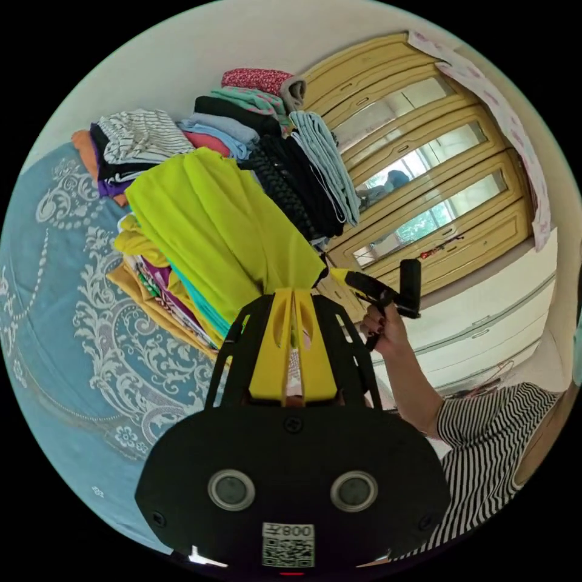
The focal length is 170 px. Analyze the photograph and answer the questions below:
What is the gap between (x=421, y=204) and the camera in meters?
0.78

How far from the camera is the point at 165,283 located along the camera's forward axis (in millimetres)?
188

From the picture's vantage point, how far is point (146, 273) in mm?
189

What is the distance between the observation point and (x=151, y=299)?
7.70 inches

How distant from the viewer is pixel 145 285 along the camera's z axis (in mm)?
197

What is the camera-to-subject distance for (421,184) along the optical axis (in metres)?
0.72

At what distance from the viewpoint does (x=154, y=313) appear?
203 millimetres

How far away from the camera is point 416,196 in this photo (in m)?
0.78
